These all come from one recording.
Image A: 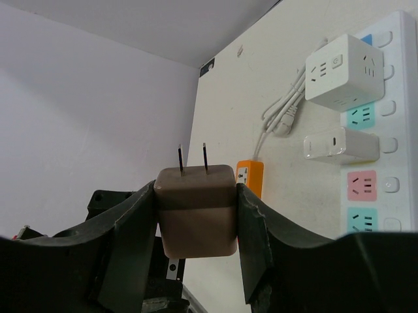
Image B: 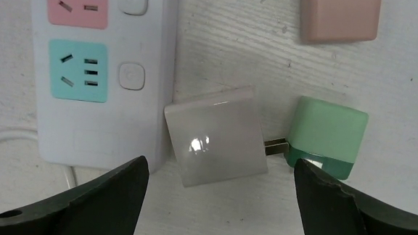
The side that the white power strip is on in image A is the right.
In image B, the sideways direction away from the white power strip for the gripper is right.
